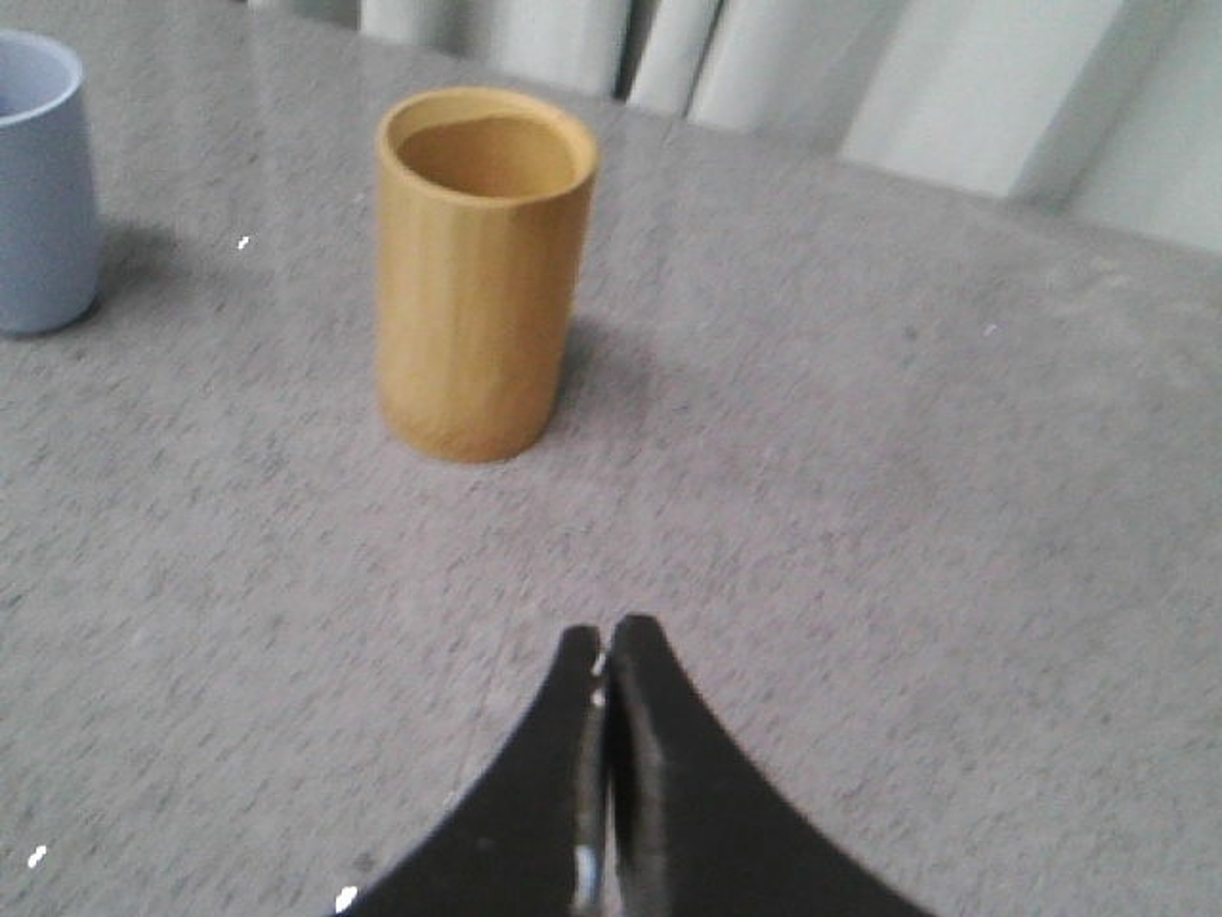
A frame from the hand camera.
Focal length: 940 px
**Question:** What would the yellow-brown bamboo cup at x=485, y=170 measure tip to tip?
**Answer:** around 14.9 centimeters

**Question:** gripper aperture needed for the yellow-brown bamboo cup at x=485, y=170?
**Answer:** 7.5 centimeters or so.

